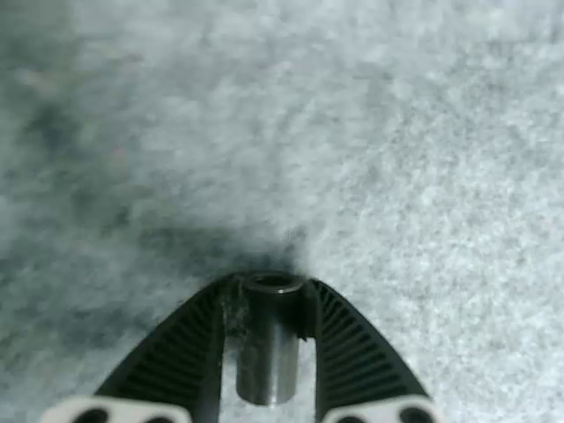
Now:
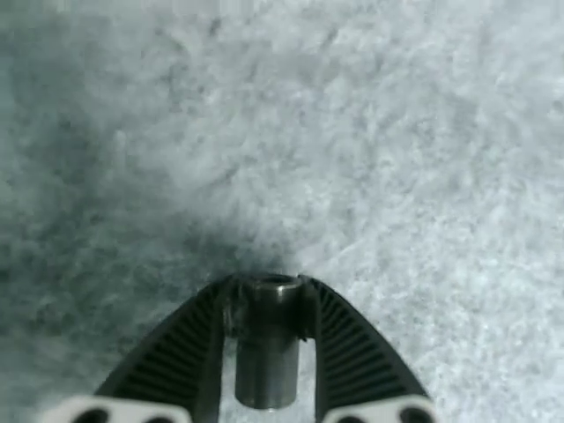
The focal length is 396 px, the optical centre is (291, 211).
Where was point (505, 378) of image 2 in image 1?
[463, 357]
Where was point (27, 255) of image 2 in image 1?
out of view
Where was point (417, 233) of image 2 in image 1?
[345, 228]
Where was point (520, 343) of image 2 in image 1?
[475, 320]
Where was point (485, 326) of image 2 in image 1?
[434, 310]
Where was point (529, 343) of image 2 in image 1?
[485, 319]
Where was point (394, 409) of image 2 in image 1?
on the gripper
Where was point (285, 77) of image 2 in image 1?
[170, 88]
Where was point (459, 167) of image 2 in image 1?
[381, 149]
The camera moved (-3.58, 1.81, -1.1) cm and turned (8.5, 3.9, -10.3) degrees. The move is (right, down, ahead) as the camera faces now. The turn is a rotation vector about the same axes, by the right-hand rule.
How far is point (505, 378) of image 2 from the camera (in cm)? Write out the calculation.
Same point in image 1: (463, 357)
Lens distortion: small
Without the rotation = (463, 357) rotated by (-8.5, -3.9, 10.3) degrees = (408, 451)
Parallax in x = 408 - 505 = -97 px
Pixels from centre = 408 - 291 = 117 px
Depth = (focal length · move right - pixels from centre · move ahead) / parallax = (396 · (-3.58) - 117 · (-1.1)) / (-97) = (-1417.68 - (-128.7)) / (-97) = -1288.98 / (-97) = 13.3 cm
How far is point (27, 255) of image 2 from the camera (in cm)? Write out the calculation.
Same point in image 1: out of view, so can't triangulate
Estimated depth ≈ 12.1 cm
